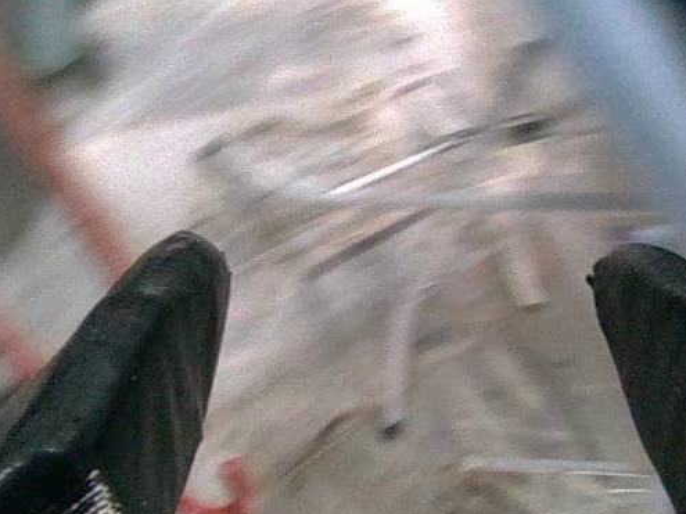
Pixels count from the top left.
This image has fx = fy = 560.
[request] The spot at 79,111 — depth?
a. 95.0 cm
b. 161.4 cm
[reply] a
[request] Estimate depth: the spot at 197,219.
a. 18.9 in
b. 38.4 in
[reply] b
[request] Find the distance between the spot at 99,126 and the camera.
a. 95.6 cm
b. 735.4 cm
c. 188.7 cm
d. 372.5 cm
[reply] a
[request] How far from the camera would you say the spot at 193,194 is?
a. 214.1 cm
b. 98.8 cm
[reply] b
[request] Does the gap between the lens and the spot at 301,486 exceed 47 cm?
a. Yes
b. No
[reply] a
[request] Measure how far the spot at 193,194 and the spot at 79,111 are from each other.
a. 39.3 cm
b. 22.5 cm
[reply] b
